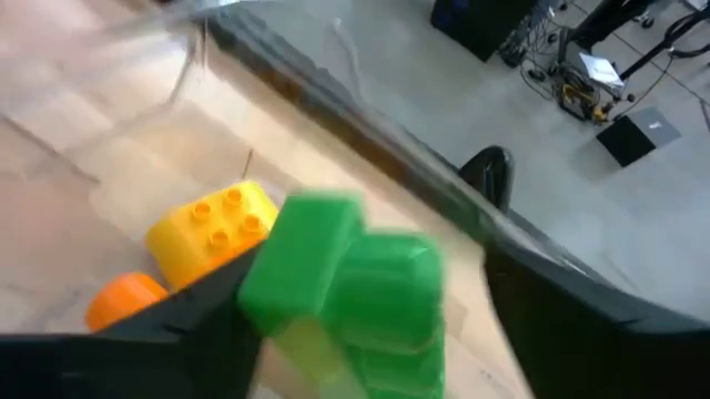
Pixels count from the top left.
The depth at the surface at (595, 251) is 5.7 feet.
Along the camera's viewing axis, the surface at (588, 253) is 5.6 feet out.
The estimated depth of the surface at (138, 316) from the camera is 0.2 feet.
The range from the camera to the surface at (539, 43) is 9.0 feet.
The vector from the surface at (553, 177) to the surface at (539, 43) has a length of 4.5 feet.
The surface at (658, 126) has a depth from the camera of 7.7 feet.
